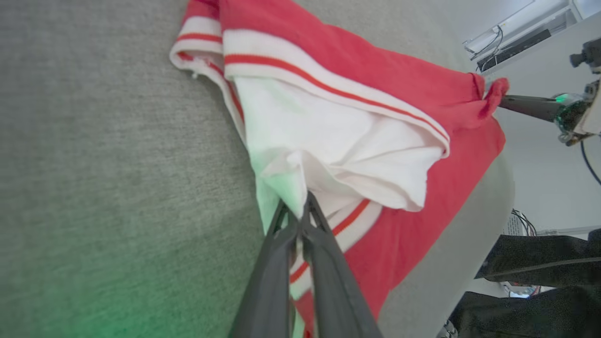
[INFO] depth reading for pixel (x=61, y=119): 8.3 cm
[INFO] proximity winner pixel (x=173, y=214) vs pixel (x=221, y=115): pixel (x=173, y=214)
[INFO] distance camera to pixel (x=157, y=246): 8.9 cm
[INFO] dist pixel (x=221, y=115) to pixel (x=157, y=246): 6.4 cm
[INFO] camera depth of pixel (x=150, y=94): 10.1 cm
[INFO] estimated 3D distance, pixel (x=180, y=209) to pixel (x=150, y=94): 5.3 cm
